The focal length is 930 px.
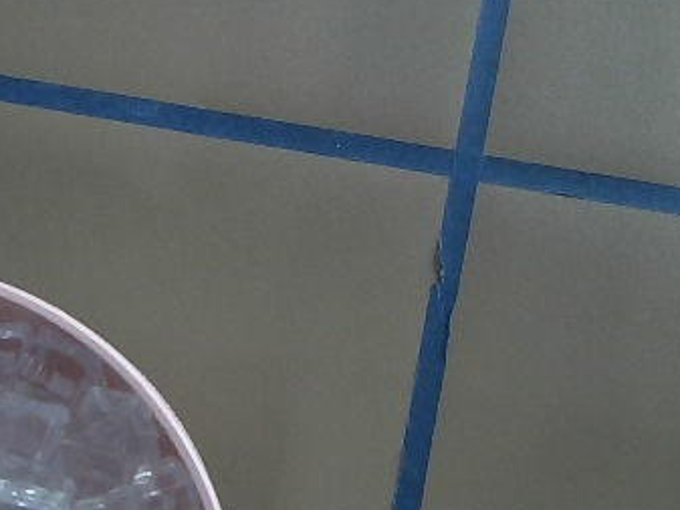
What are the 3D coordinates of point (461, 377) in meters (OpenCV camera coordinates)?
(0.044, 0.045, 0.343)

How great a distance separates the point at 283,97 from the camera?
0.346 meters

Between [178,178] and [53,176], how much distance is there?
0.048 m

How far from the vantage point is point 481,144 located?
0.345 metres

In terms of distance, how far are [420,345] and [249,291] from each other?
2.60 inches

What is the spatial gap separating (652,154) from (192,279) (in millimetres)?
174

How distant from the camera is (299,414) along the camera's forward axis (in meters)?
0.344

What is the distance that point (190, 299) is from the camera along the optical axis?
345 mm

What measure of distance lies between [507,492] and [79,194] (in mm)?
192

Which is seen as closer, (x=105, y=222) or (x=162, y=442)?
(x=162, y=442)

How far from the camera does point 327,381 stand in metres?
0.344

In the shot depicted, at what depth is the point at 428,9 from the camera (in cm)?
34.6

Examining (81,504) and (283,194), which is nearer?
(81,504)

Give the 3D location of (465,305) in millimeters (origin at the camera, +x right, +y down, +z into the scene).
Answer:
(45, 18, 344)

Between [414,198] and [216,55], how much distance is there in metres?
0.092

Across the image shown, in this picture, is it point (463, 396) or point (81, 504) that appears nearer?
point (81, 504)

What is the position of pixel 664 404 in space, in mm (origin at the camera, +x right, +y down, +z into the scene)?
(116, 53, 343)

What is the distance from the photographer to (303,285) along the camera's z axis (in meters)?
0.345

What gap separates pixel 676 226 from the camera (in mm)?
344

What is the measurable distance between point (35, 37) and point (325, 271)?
5.60 inches

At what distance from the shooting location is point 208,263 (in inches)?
13.59
